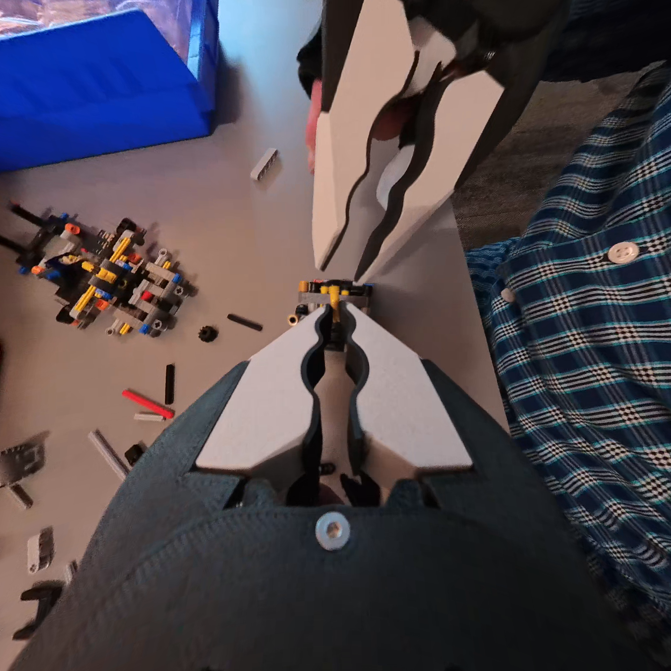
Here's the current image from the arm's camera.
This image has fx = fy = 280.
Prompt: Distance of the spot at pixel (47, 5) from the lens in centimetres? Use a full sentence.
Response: In this image, the depth of the spot at pixel (47, 5) is roughly 29.0 cm.

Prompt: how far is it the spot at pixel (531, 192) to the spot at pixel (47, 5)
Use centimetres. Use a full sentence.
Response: A straight line from the spot at pixel (531, 192) to the spot at pixel (47, 5) would be 136.9 cm long.

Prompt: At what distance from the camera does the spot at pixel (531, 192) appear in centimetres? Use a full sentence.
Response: From the viewpoint of this photo, the spot at pixel (531, 192) is 111.2 cm away.

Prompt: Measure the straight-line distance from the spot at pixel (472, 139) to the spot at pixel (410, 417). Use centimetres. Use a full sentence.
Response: distance from the spot at pixel (472, 139) to the spot at pixel (410, 417) is roughly 12.7 cm

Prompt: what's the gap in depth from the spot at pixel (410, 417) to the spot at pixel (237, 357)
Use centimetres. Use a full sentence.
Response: The additional distance from the camera to the spot at pixel (237, 357), beyond the spot at pixel (410, 417), is 15.1 cm.

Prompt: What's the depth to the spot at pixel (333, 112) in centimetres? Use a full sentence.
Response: The distance from the camera to the spot at pixel (333, 112) is 11.2 cm.

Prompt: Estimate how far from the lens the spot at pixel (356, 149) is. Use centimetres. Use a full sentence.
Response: Looking through the camera, the spot at pixel (356, 149) is about 11.9 cm away.

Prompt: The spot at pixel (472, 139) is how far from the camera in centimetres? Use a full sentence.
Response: The spot at pixel (472, 139) appears at a camera distance of 12.5 cm.

